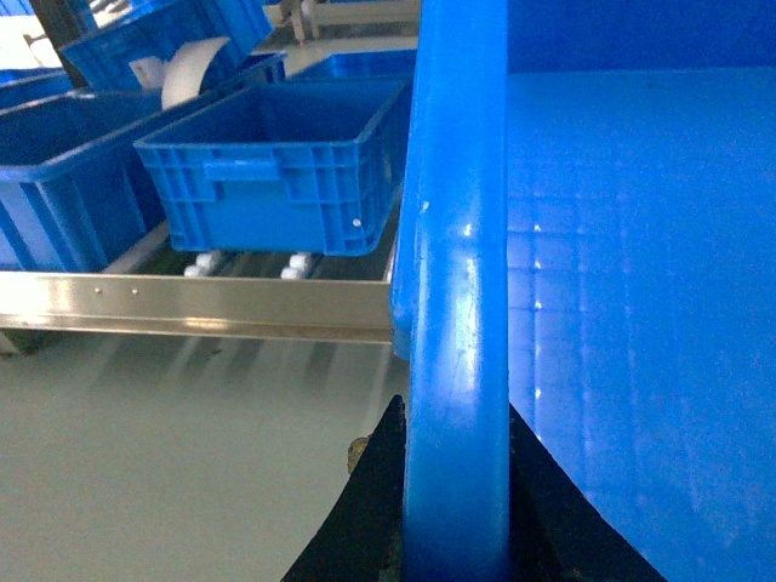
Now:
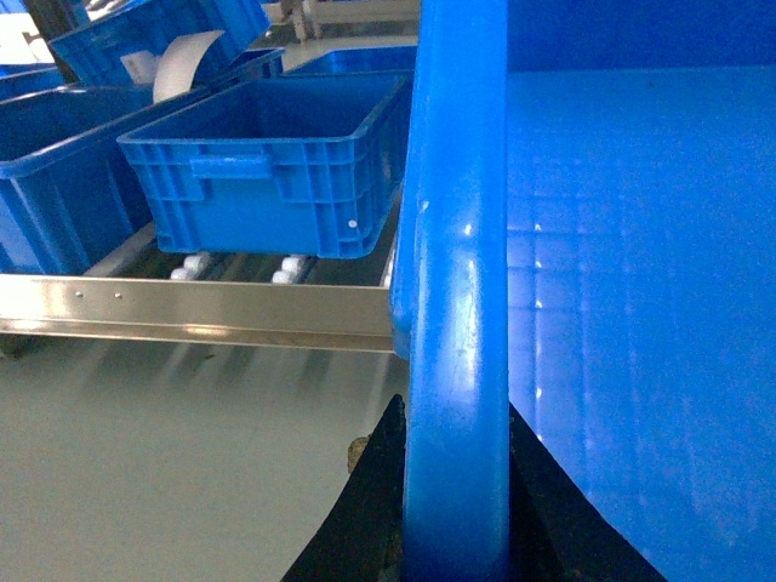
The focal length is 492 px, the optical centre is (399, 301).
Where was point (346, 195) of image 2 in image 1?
[350, 196]
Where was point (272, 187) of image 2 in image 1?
[280, 188]
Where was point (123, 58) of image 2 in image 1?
[131, 64]
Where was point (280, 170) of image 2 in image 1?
[288, 173]
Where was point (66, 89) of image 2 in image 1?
[76, 94]
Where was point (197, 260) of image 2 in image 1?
[208, 257]
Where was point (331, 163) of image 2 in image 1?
[337, 165]
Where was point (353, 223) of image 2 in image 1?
[357, 222]
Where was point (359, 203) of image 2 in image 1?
[363, 203]
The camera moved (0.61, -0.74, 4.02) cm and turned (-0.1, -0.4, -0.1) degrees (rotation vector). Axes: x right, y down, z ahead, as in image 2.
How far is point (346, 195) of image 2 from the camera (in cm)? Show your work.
Same point in image 1: (350, 196)
Lens distortion: small
With the camera's turn undone = (350, 196) rotated by (0.1, 0.4, 0.1) degrees = (354, 195)
Disparity in x = 354 - 346 = 8 px, too small to triangulate
Depth ≈ 63.1 cm
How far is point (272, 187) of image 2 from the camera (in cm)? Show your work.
Same point in image 1: (280, 188)
Lens distortion: small
With the camera's turn undone = (280, 188) rotated by (0.1, 0.4, 0.1) degrees = (284, 187)
Disparity in x = 284 - 272 = 12 px
Pixels from centre = 284 - 399 = -115 px
Depth = (focal length · move right - pixels from centre · move ahead) / disparity = (492 · 0.61 - (-115) · 4.02) / 12 = (300.12 - (-462.3)) / 12 = 762.42 / 12 = 63.5 cm
